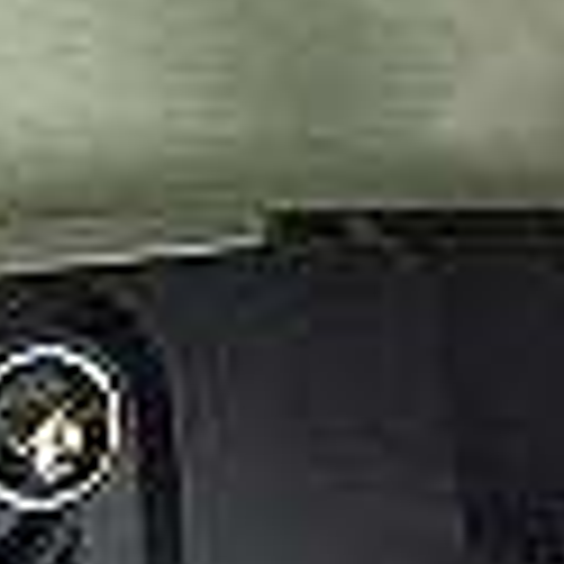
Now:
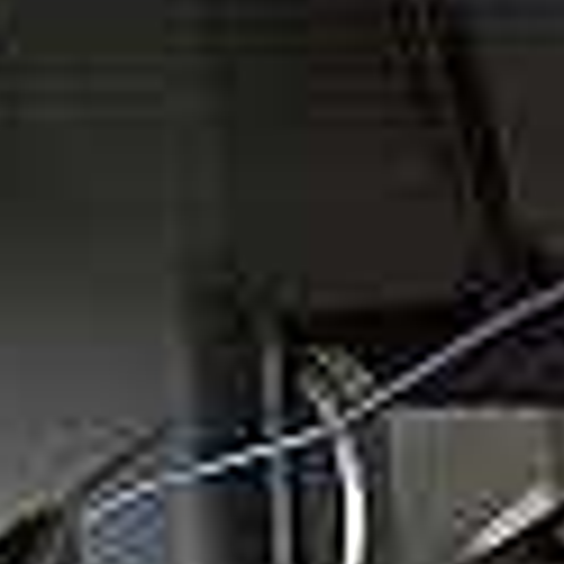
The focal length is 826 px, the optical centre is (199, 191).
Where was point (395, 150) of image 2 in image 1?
out of view
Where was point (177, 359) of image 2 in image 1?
out of view
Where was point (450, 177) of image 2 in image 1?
out of view
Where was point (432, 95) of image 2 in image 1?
out of view
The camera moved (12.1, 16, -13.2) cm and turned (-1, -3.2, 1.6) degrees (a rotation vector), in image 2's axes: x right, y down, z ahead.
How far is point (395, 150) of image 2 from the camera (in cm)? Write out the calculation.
In image 1: out of view, so can't triangulate
Depth ≈ 53.3 cm
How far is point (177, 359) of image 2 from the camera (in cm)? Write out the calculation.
In image 1: out of view, so can't triangulate
Depth ≈ 41.8 cm
